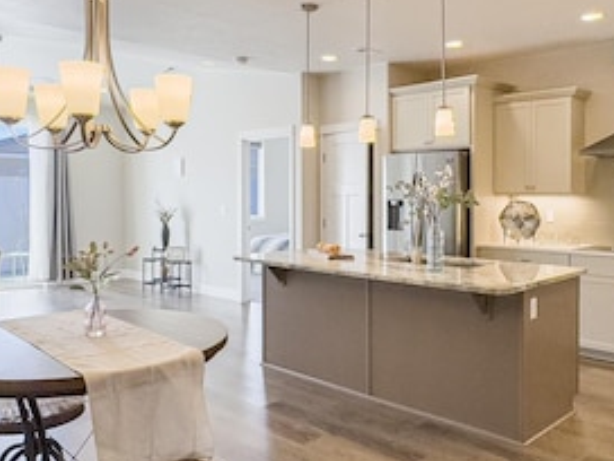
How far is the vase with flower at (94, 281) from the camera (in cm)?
242.4
